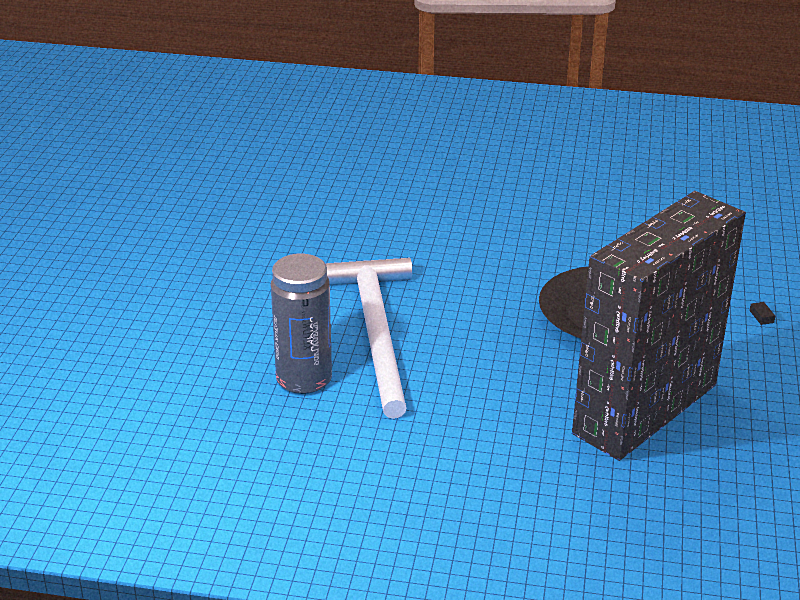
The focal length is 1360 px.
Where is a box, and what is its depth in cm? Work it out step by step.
Pixel: (655, 322)
Edges: (630, 452), (673, 204)
Size in the image = √((673 - 630)² + (452 - 204)²) = 252 px
Actual size ≈ 25.8 cm
Depth = focal length · actual size / size in the image = 1360 · 25.8 / 252 = 139.2 cm
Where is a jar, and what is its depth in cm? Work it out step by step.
Pixel: (301, 323)
Edges: (299, 254), (303, 393)
Size in the image = √((303 - 299)² + (393 - 254)²) = 139 px
Actual size ≈ 15.4 cm
Depth = focal length · actual size / size in the image = 1360 · 15.4 / 139 = 150.7 cm
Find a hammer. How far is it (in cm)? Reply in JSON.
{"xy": [377, 320], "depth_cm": 155.4}
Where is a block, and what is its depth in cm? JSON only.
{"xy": [762, 313], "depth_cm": 159.7}
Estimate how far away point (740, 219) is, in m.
1.37
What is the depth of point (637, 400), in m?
1.37
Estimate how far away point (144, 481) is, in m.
1.36
